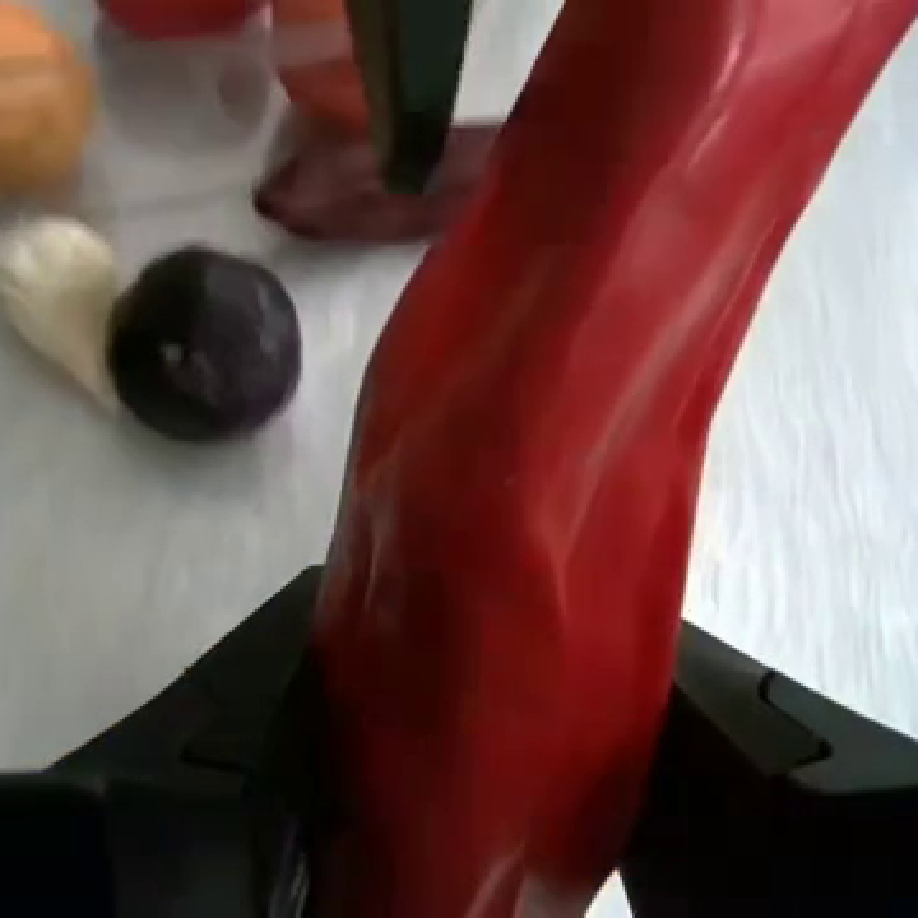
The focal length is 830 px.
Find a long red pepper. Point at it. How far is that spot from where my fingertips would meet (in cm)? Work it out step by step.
Where the fingertips would meet: pixel (452, 606), depth: about 10.9 cm
Long red pepper: pixel (529, 485), depth: about 6.5 cm
Forward = object depth - fingertip depth = 6.5 - 10.9 = -4.4 cm
Right of the fingertips: about 0.2 cm
Down from the fingertips: about -1.7 cm
Distance = sqrt(forward^2 + right^2 + down^2) = sqrt((-4.4)^2 + 0.2^2 + (-1.7)^2) = 4.7 cm
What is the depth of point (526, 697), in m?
0.067
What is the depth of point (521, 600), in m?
0.066
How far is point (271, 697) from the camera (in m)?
0.070
